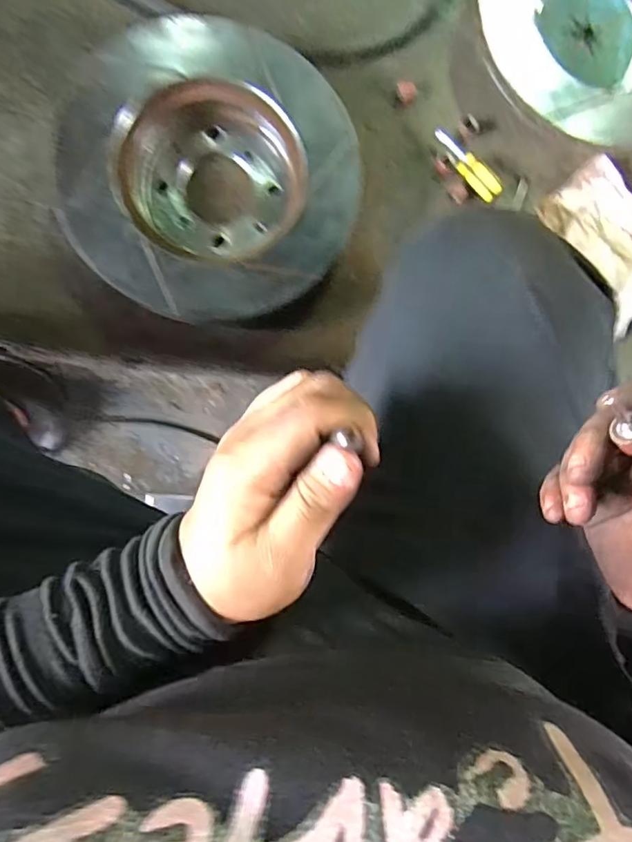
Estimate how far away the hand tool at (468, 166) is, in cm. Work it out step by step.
Opposite edges: (434, 133), (498, 197)
Actual span across the view ≈ 8.7 cm
Span in the image = √((498 - 434)² + (197 - 133)²) = 91 px
Focal length ≈ 540 px
Depth = focal length × actual span / span in the image = 540 × 8.7 / 91 = 51.6 cm
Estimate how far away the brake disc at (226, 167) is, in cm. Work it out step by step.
Opposite edges: (208, 15), (208, 323)
Actual span across the view ≈ 27.3 cm
Span in the image = 323 - 15 = 308 px
Depth = focal length × actual span / span in the image = 540 × 27.3 / 308 = 47.9 cm
